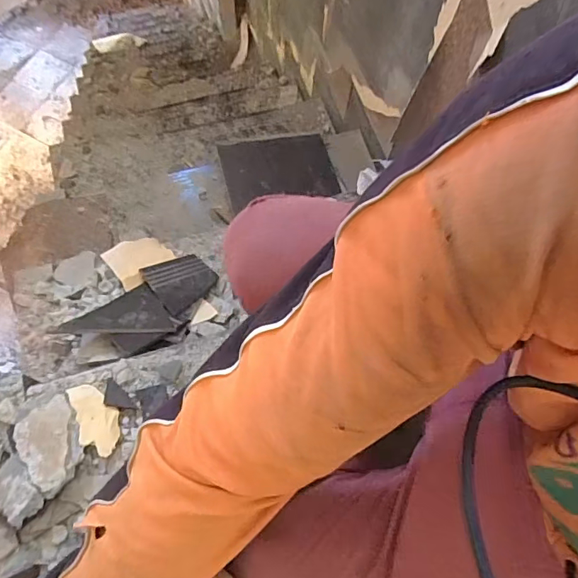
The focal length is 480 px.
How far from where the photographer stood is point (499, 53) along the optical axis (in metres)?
0.71

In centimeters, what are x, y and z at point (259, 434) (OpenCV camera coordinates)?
(-1.5, 7.4, 24.1)

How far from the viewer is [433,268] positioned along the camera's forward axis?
0.18 metres

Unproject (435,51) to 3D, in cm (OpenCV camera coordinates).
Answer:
(25.2, -40.9, 82.0)

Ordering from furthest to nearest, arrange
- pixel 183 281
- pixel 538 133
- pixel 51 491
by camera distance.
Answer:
pixel 183 281 → pixel 51 491 → pixel 538 133

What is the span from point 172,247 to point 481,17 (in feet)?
2.27

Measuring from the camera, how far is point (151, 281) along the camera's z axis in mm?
914

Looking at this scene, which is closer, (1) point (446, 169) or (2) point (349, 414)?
(1) point (446, 169)

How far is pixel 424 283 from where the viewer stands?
18.5cm

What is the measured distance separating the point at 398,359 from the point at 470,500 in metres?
0.08

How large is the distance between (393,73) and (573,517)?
94.4cm

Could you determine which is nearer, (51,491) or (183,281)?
(51,491)

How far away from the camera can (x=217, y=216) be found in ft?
4.06

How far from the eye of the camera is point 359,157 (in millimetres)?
1261

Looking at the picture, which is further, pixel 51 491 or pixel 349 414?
pixel 51 491

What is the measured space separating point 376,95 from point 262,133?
0.46m

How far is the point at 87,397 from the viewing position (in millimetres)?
728

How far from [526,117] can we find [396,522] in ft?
0.99

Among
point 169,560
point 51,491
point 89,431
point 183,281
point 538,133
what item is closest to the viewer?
point 538,133

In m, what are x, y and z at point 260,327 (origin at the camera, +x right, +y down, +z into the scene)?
(-0.015, 0.020, 0.248)

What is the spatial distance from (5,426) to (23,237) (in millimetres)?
667

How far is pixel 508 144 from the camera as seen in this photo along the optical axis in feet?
0.52

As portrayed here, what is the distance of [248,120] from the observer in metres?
1.49
